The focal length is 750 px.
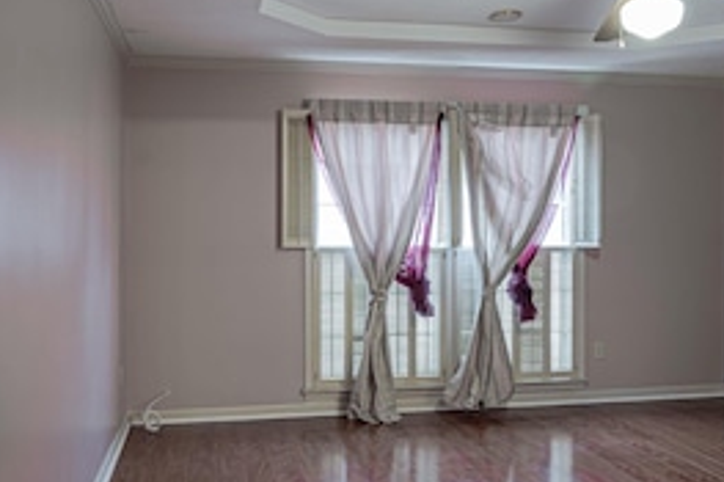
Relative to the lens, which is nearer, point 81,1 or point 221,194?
point 81,1

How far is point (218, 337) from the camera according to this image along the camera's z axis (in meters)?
4.70

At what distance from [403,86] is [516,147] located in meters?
0.84

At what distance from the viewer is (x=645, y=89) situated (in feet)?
17.3

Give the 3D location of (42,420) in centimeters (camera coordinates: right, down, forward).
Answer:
(-95, 53, 225)

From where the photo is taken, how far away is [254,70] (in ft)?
15.4

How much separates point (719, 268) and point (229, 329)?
11.4 feet

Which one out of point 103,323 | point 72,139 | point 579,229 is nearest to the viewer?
point 72,139

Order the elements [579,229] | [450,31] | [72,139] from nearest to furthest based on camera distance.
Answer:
[72,139] < [450,31] < [579,229]

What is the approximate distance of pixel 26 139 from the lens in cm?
207

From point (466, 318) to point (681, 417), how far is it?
1495 millimetres

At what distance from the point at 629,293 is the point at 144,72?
3.53 m

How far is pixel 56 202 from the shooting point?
2.45 meters

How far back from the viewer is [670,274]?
5314mm

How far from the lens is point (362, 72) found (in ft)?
15.9

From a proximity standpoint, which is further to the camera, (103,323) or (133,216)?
(133,216)

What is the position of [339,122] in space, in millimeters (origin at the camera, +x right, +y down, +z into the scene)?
(-139, -744, 4729)

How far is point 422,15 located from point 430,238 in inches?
57.0

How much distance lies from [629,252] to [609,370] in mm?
836

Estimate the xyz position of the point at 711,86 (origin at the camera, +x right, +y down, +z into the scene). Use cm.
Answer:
(249, -110, 536)

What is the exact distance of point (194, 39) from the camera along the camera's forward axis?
411 cm

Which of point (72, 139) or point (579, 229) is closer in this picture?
point (72, 139)

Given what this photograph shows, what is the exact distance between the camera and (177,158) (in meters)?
4.63
